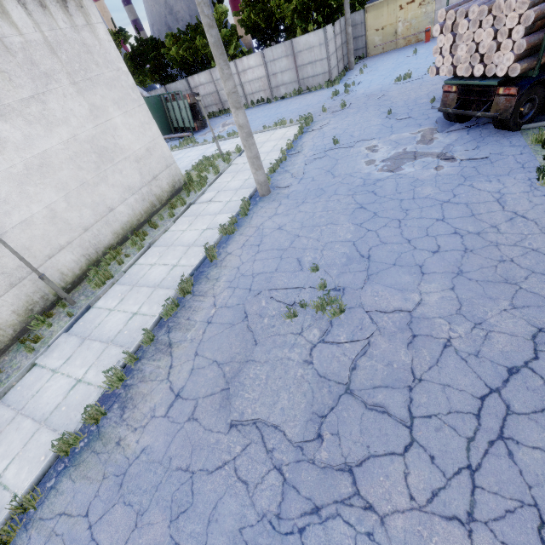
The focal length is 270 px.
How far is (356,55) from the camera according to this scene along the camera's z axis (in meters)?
28.0

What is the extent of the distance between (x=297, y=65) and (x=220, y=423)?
27.5m

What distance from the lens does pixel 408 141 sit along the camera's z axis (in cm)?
1077

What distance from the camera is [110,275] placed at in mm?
9500

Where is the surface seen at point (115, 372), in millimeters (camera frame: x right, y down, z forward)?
(-3394, 2162, 5887)

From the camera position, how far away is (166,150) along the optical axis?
13.2m

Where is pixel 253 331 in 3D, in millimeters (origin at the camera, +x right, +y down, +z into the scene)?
(-421, 1301, 5992)

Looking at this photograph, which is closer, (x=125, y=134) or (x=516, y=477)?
(x=516, y=477)

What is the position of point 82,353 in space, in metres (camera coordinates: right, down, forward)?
(-4.96, 2.12, 7.10)

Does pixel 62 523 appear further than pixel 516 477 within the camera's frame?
Yes

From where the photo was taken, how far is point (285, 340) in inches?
221

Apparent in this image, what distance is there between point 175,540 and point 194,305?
454 cm

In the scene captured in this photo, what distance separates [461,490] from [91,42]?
1572cm

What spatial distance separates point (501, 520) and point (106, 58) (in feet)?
52.5

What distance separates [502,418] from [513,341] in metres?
1.33

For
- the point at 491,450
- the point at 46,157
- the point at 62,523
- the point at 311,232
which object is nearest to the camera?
the point at 491,450

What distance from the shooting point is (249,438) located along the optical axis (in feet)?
14.5

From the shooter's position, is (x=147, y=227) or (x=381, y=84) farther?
(x=381, y=84)

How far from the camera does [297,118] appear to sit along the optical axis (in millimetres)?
18109

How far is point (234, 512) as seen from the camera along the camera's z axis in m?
3.78

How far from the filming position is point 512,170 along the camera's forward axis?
755cm

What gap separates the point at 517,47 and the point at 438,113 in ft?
16.0

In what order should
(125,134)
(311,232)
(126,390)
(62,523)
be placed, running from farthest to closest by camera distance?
(125,134), (311,232), (126,390), (62,523)
